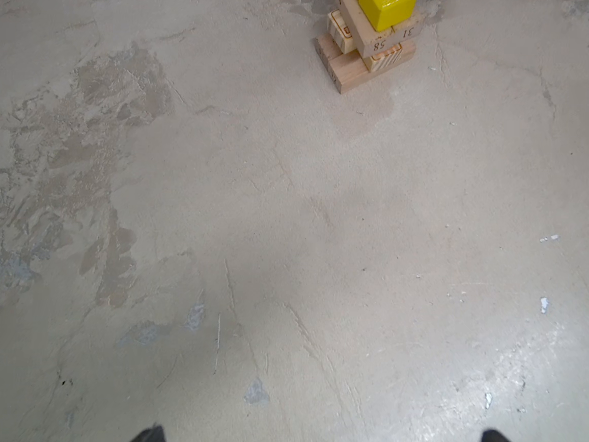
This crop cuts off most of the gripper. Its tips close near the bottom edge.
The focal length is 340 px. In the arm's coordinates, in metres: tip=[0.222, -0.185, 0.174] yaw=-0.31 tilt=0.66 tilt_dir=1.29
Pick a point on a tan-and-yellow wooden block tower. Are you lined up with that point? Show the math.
Tan-and-yellow wooden block tower: pixel (366, 44)
Going straight down, the gripper lands at: (323, 338)
Error right in the image ≈ 0.033 m
Error up in the image ≈ 0.198 m
Image right, in the arm's axes = (cos(yaw), sin(yaw)) = (cos(-0.31), sin(-0.31)) = (0.952, -0.305)
Image up, in the arm's axes = (-sin(yaw), cos(yaw)) = (0.305, 0.952)
Move = error right × image right + error up × image up = 0.033 × (0.952, -0.305) + 0.198 × (0.305, 0.952) = (0.092, 0.178) m
Goal = tip + move = (0.222, -0.185) + (0.092, 0.178) = (0.314, -0.007) m
Distance to move = √(0.092² + 0.178²) = 0.200 m
Lined up (within 0.02 m)? 0.200 ≥ 0.02, so no
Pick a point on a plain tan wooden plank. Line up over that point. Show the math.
Plain tan wooden plank: pixel (346, 68)
Going straight down, the gripper lands at: (323, 338)
Error right in the image ≈ 0.021 m
Error up in the image ≈ 0.208 m
Image right, in the arm's axes = (cos(yaw), sin(yaw)) = (cos(-0.31), sin(-0.31)) = (0.952, -0.305)
Image up, in the arm's axes = (-sin(yaw), cos(yaw)) = (0.305, 0.952)
Move = error right × image right + error up × image up = 0.021 × (0.952, -0.305) + 0.208 × (0.305, 0.952) = (0.083, 0.192) m
Goal = tip + move = (0.222, -0.185) + (0.083, 0.192) = (0.305, 0.007) m
Distance to move = √(0.083² + 0.192²) = 0.209 m
Lined up already (within 0.02 m)? 0.209 ≥ 0.02, so no
